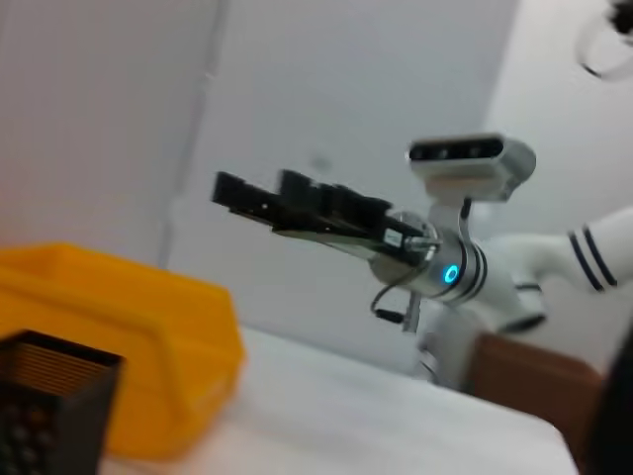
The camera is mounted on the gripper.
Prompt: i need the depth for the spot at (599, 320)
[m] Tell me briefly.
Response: It's 2.8 meters away.

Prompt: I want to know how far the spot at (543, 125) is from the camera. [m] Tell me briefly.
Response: 2.7 meters.

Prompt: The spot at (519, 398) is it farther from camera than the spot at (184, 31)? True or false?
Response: True

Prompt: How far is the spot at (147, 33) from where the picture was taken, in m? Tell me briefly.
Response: I'd say 0.7 meters.

